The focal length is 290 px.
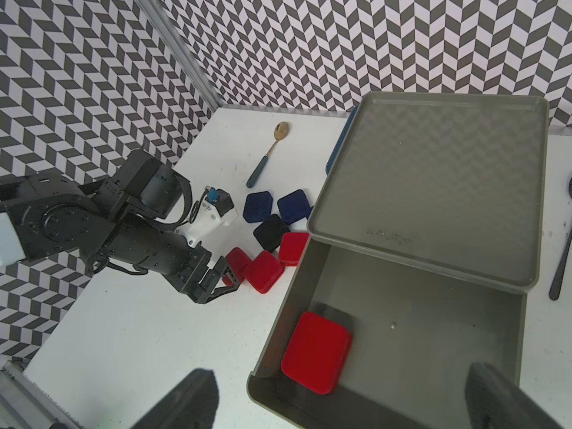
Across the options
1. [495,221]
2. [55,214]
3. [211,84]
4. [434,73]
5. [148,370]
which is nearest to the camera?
[495,221]

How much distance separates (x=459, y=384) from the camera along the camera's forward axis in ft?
0.76

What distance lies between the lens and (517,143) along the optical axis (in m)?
0.25

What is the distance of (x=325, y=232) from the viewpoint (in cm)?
28.1

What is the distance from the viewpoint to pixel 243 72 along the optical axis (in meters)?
0.71

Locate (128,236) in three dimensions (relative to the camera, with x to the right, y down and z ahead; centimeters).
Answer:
(-18.5, 2.5, 37.8)

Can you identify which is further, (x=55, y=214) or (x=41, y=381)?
(x=41, y=381)

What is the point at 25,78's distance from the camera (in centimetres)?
57.2

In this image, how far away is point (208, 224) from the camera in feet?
1.50

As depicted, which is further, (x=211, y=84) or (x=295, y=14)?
(x=211, y=84)

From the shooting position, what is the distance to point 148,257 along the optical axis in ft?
1.33

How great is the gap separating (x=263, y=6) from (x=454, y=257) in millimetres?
537

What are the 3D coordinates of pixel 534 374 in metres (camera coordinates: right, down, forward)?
(0.302, 0.182, 0.319)

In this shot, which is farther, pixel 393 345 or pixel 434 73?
pixel 434 73

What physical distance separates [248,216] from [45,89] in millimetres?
426

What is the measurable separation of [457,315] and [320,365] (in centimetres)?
13.3

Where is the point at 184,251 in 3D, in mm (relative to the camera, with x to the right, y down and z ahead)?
(-142, 50, 443)

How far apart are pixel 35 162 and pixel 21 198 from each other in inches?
15.03

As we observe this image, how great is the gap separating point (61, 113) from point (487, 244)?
743 millimetres

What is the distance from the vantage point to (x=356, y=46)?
1.671 feet

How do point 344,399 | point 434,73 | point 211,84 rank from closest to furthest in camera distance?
point 344,399 → point 434,73 → point 211,84

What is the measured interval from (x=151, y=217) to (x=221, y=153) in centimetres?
37.7

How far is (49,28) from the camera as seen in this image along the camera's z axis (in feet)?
1.90
